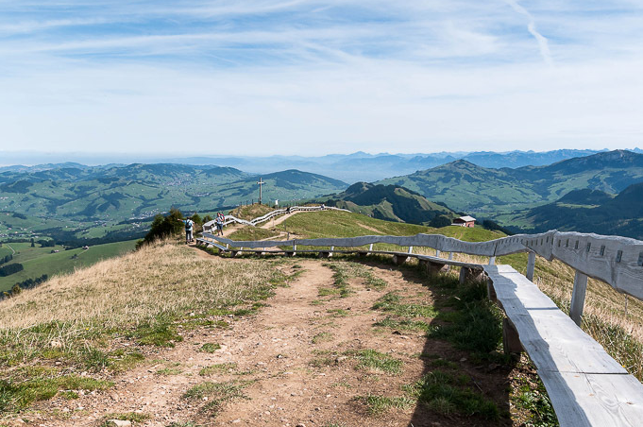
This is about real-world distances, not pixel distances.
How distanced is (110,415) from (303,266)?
16.2 m

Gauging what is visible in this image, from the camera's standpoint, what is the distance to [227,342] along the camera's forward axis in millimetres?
9164

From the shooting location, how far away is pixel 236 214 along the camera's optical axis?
191 feet

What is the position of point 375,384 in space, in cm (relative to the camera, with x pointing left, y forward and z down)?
(-85, 602, 270)

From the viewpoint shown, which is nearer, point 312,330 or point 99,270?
point 312,330

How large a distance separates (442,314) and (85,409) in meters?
7.65

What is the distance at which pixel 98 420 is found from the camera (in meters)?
5.13

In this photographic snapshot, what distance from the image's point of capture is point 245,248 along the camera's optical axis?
101 feet

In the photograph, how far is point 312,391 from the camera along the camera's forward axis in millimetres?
5960

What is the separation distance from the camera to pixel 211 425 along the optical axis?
4954mm

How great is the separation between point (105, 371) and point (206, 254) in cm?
2453

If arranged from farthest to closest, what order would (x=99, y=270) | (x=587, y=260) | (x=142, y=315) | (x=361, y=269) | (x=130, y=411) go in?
(x=99, y=270) → (x=361, y=269) → (x=142, y=315) → (x=130, y=411) → (x=587, y=260)

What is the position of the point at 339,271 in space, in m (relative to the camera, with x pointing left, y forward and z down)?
(-0.85, 18.19, 2.81)

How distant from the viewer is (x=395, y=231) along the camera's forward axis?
8002 centimetres

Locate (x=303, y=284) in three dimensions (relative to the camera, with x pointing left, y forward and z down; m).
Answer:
(0.78, 16.38, 3.10)

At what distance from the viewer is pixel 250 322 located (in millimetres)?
10816

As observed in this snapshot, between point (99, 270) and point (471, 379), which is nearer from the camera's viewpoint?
point (471, 379)

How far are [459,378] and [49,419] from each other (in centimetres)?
584

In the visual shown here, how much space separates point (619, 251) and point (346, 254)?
848 inches

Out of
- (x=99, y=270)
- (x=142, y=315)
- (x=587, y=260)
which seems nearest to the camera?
(x=587, y=260)

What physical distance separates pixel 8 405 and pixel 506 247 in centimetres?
1046

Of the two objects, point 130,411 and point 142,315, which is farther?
point 142,315

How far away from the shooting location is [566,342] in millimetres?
4715
